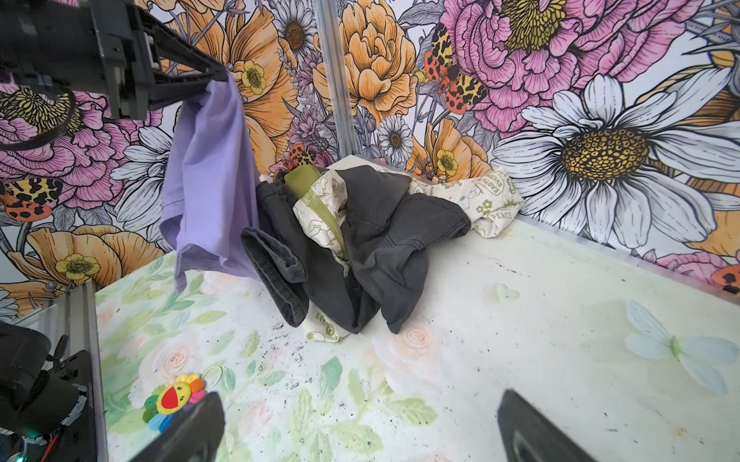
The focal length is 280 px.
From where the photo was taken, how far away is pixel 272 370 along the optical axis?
1.238 ft

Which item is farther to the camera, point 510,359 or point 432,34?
point 432,34

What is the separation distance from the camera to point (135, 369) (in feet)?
1.329

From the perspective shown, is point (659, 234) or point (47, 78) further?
point (659, 234)

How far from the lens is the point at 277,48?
0.681 meters

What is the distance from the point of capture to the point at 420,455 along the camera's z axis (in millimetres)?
288

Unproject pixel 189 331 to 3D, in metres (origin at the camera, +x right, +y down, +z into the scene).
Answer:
(-0.304, 0.159, 0.445)

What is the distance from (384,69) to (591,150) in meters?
0.462

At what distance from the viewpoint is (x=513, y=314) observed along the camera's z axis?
401mm

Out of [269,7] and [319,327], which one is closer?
[319,327]

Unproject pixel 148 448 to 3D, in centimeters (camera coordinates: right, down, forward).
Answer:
(-5.4, 4.9, 6.2)

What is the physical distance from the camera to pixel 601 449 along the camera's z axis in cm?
27.6

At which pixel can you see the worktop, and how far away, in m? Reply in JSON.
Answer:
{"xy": [529, 329], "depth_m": 0.382}

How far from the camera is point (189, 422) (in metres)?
0.072

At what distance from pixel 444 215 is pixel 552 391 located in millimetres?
263

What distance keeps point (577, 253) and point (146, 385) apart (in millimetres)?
702

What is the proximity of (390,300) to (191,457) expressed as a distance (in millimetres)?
327

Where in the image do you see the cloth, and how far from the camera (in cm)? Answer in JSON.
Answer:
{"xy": [211, 170], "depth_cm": 28.5}

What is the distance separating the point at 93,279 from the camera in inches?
22.87
